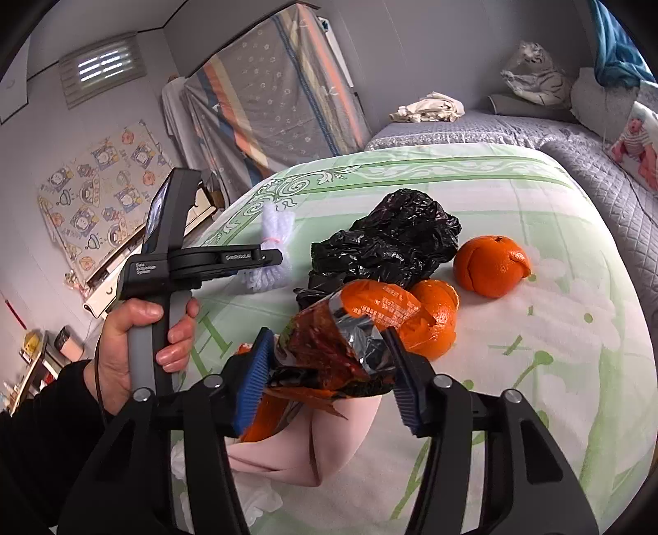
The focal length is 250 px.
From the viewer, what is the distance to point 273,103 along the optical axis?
1.677 metres

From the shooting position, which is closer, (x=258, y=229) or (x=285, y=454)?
(x=285, y=454)

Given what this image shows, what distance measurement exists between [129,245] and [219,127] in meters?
1.495

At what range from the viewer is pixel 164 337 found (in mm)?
168

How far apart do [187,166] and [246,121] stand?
113.2 cm

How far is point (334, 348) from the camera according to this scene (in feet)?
0.320

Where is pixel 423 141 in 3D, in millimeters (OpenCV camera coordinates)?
(471, -626, 1087)

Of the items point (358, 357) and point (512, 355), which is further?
point (512, 355)

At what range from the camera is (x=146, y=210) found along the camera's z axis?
2.171 metres

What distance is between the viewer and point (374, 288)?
13.3 centimetres

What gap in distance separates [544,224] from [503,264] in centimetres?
11.7

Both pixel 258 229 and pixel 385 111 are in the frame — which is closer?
pixel 258 229

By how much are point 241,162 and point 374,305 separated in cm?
248.4

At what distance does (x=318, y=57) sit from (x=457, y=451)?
1976 mm

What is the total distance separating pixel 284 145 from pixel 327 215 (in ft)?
6.064

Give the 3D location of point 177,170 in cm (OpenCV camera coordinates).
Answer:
(-13.3, -8.5, 18.1)

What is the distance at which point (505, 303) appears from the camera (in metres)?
0.158

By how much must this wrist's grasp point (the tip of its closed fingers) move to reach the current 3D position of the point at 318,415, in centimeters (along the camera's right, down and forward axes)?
(-0.7, 3.9, -1.5)

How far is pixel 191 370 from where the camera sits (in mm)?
210

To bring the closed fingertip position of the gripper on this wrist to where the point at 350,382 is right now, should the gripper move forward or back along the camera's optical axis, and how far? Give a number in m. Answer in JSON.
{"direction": "back", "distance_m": 0.036}

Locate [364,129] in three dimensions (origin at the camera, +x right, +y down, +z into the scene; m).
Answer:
(0.277, -1.072, 1.747)

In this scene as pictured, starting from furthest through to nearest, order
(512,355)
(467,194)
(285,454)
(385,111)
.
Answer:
(385,111)
(467,194)
(512,355)
(285,454)

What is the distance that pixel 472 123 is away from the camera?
1110 mm

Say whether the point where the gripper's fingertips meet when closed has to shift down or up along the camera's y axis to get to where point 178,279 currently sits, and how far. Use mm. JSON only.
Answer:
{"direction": "up", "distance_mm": 27}

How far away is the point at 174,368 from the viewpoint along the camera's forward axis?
0.546ft

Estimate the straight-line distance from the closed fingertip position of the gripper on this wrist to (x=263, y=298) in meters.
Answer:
0.153

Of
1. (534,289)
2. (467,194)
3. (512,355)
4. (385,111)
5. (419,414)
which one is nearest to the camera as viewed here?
(419,414)
